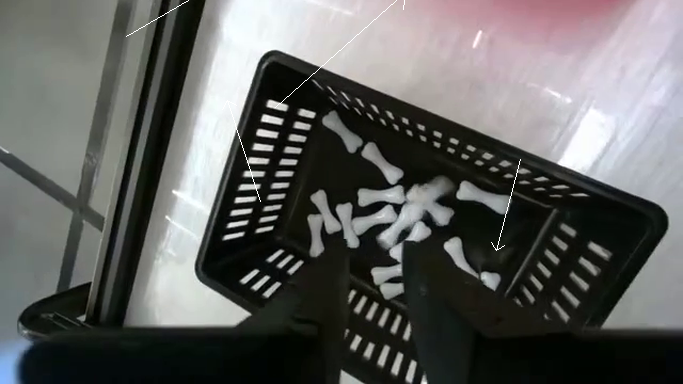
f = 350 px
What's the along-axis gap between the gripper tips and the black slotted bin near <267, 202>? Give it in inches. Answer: 3.0 inches.
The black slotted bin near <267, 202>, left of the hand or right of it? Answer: Left.
